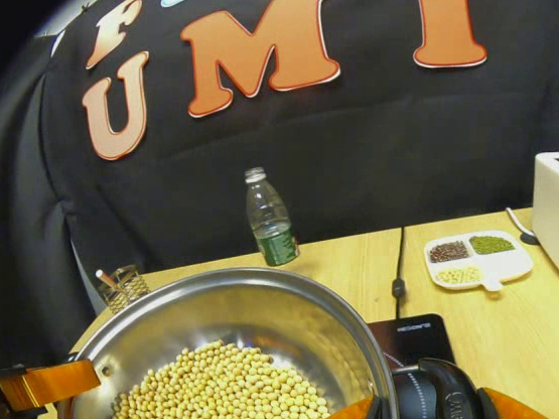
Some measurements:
(1) Compute the depth of the spot at (x=555, y=194) in camera coordinates. In cm, please. Leave out the unit.
Solution: 29.3
(2) Could you estimate how far the spot at (x=416, y=289) is from the camera? In cm, please. Leave out the unit.
Solution: 39.5
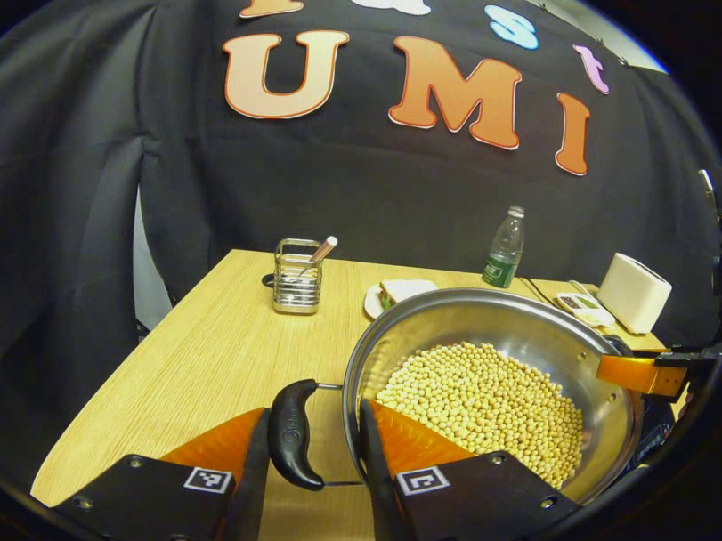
(3) Compute the depth of the spot at (x=211, y=381) in camera coordinates. In cm, please. Leave out the unit.
Solution: 26.6
(4) Could you estimate how far the spot at (x=328, y=142) is from the camera? In cm, please. Leave out the unit.
Solution: 64.6
